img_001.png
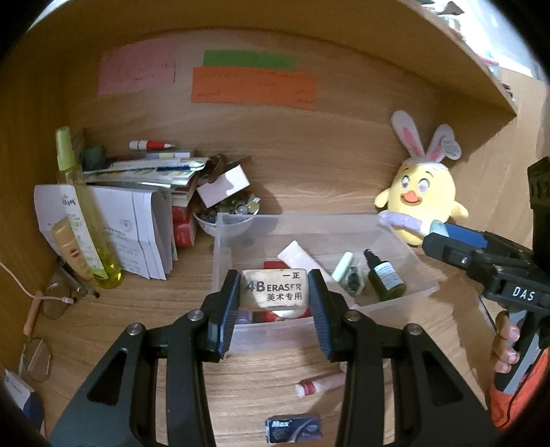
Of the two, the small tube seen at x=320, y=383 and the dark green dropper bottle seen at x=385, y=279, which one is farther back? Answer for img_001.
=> Seen from the camera, of the small tube seen at x=320, y=383 and the dark green dropper bottle seen at x=385, y=279 the further one is the dark green dropper bottle.
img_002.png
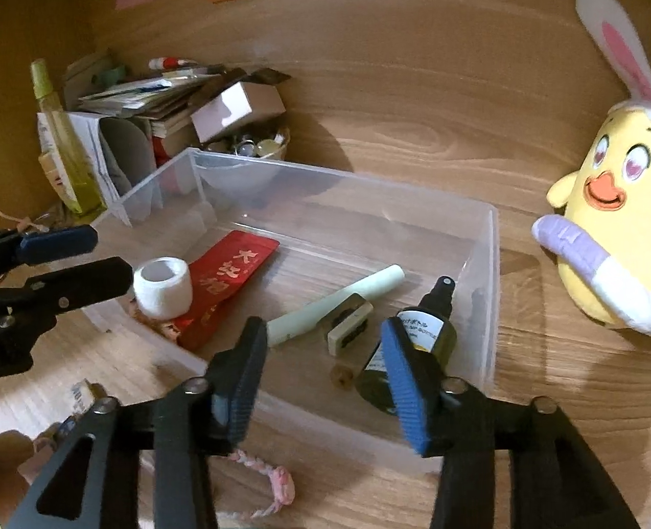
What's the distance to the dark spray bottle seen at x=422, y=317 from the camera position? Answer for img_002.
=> Along the camera's viewing axis, the dark spray bottle seen at x=422, y=317 is 16.5 cm out.
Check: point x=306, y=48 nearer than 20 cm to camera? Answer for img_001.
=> No.
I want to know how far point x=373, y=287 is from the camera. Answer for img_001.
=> The camera sees point x=373, y=287 at a depth of 27.4 cm.
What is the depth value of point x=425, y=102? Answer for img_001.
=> The estimated depth of point x=425, y=102 from the camera is 32.8 cm.
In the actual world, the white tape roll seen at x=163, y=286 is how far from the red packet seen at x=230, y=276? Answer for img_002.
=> The white tape roll seen at x=163, y=286 and the red packet seen at x=230, y=276 sit about 6.7 cm from each other.
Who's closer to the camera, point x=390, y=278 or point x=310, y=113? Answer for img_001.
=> The nearer to the camera, of point x=390, y=278 and point x=310, y=113, is point x=390, y=278.
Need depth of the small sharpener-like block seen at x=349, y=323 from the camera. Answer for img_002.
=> The small sharpener-like block seen at x=349, y=323 is at a depth of 18.3 cm.
